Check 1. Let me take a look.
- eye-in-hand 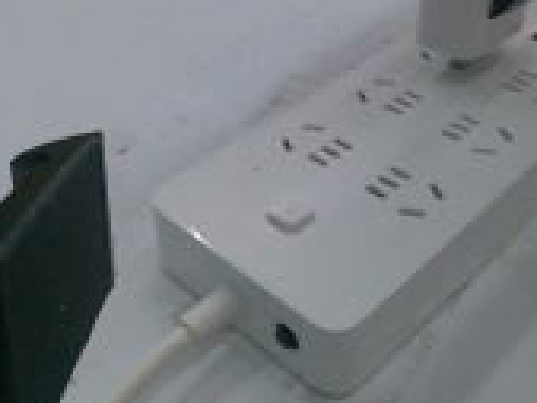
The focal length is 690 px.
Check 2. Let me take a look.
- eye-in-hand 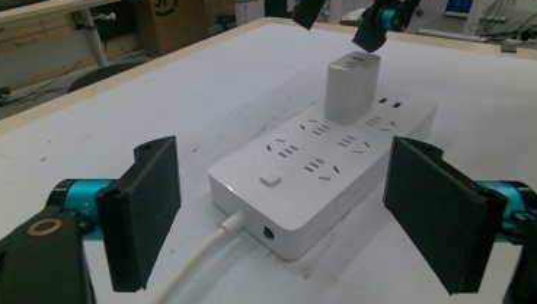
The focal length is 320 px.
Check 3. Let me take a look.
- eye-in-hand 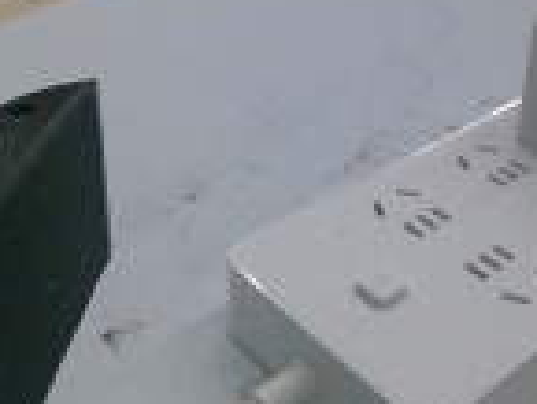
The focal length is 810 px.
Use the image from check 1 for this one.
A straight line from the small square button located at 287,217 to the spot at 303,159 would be 0.032 metres long.
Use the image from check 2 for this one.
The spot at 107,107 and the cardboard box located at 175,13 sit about 2.372 metres from each other.
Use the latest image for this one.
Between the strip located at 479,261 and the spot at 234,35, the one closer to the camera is the strip located at 479,261.
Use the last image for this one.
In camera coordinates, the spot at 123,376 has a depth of 0.247 metres.
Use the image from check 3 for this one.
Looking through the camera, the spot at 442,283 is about 0.232 metres away.
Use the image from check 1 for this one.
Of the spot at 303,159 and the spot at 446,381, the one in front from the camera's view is the spot at 446,381.
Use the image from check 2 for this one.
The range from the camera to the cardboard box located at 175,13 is 2.453 metres.
